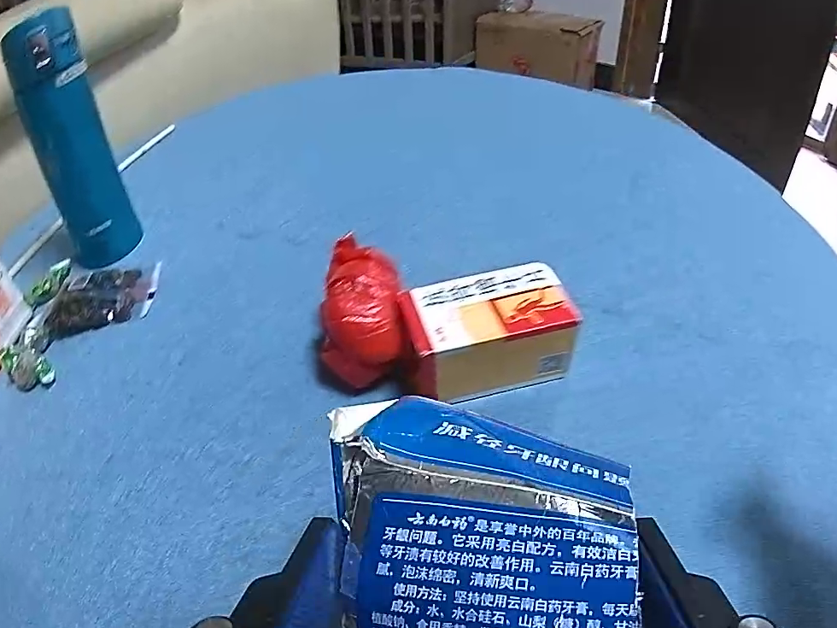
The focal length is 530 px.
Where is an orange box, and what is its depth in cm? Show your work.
Location: (505, 328)
Edges: (412, 349), (578, 312)
Size in the image = sqrt((578 - 412)^2 + (349 - 312)^2) = 170 px
Real size: about 8.3 cm
Depth = focal length * real size / size in the image = 530 * 8.3 / 170 = 25.9 cm
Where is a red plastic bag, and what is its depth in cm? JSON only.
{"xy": [362, 325], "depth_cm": 25.2}
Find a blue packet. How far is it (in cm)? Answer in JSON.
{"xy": [490, 560], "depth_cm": 10.6}
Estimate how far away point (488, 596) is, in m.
0.102
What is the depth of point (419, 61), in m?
1.834
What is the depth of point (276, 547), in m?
0.223
